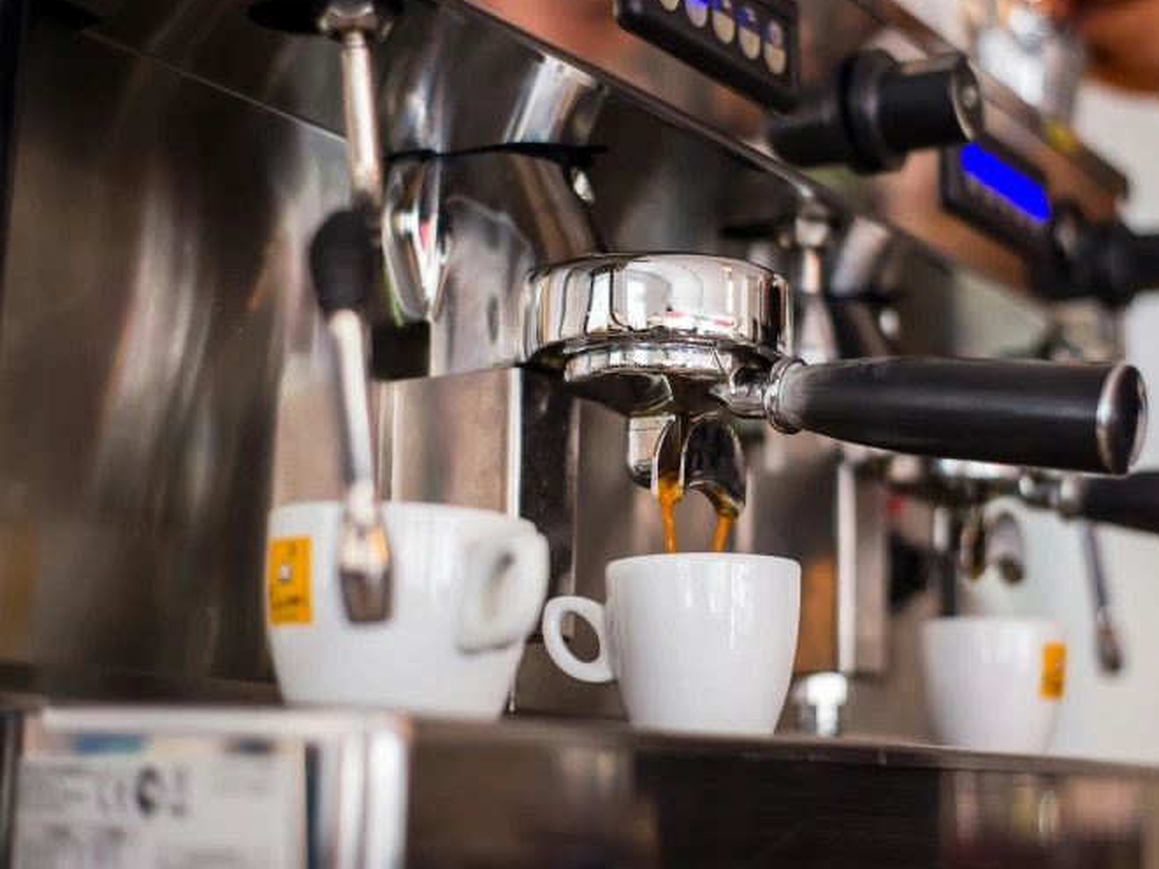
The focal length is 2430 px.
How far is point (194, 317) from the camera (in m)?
0.86
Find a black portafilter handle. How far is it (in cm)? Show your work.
Location: (971, 410)
Edge pixels: (767, 396), (1144, 421)
Apparent size = √((1144 - 767)² + (421 - 396)²) = 378 px
True size ≈ 11.7 cm
Distance = focal length · true size / apparent size = 2430 · 11.7 / 378 = 75.2 cm
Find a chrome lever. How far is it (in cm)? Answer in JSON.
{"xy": [354, 301], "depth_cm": 71.0}
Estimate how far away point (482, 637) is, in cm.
72.2
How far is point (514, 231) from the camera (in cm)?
90.5
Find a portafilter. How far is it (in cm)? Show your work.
Location: (852, 401)
Edge pixels: (524, 306), (1142, 438)
Apparent size = √((1142 - 524)² + (438 - 306)²) = 632 px
True size ≈ 21.4 cm
Distance = focal length · true size / apparent size = 2430 · 21.4 / 632 = 82.3 cm
